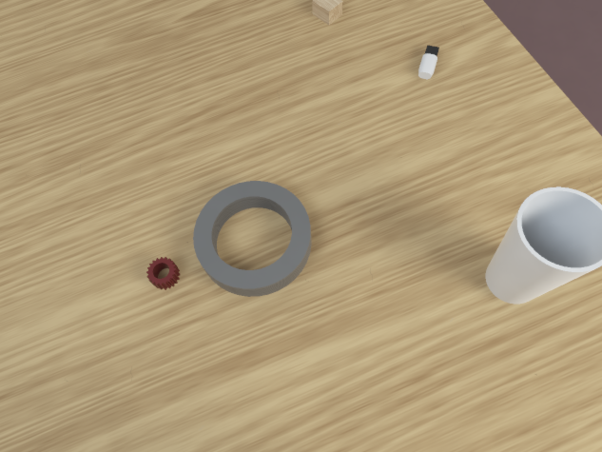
* **sensor-to-block located at (327,9) distance:** 57.4cm
* **closer to camera (the surface at (489,275) vs the surface at (591,226)):** the surface at (591,226)
* **measured distance the block located at (327,9) to the gear located at (159,267):** 35.9cm
* **camera range to the gear located at (159,267):** 45.9cm
* **the cup located at (557,238) distance from lens:** 40.0cm
* **the surface at (167,264) depth:** 45.1cm
* **the cup located at (557,238) distance from the surface at (489,275):** 6.3cm
